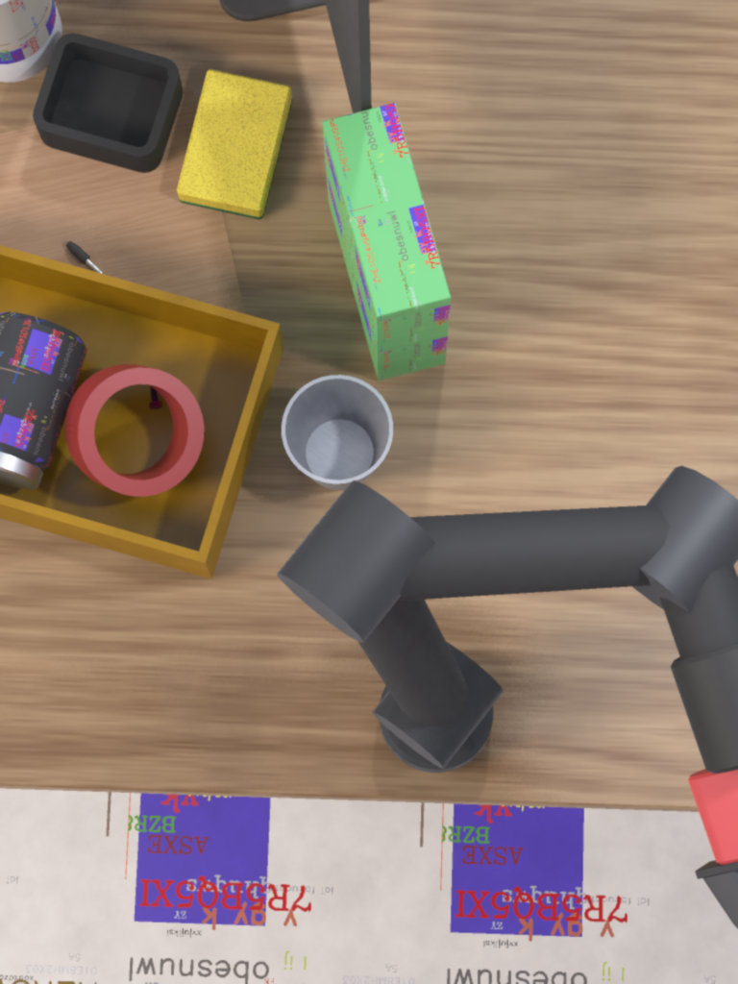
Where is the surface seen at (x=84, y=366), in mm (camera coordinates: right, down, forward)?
(-233, -103, 2003)

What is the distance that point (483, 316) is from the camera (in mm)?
2012

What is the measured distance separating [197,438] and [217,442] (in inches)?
2.02

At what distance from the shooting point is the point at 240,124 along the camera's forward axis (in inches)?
79.45

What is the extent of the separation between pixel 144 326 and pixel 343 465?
0.201 meters

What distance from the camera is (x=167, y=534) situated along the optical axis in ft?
6.475

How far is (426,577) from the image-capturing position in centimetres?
149.7

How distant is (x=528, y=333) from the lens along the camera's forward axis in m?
2.009

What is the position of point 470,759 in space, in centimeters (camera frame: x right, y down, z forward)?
(8.0, 21.0, 192.1)

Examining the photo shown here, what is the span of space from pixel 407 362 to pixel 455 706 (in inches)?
12.43

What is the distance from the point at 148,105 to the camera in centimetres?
204.8

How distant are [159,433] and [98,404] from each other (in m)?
0.093

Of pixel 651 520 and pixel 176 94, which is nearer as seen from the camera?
pixel 651 520

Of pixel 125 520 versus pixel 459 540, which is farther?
pixel 125 520

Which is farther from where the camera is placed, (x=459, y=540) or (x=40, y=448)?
(x=40, y=448)

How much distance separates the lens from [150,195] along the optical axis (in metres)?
2.035

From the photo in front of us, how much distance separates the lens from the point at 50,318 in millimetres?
2011
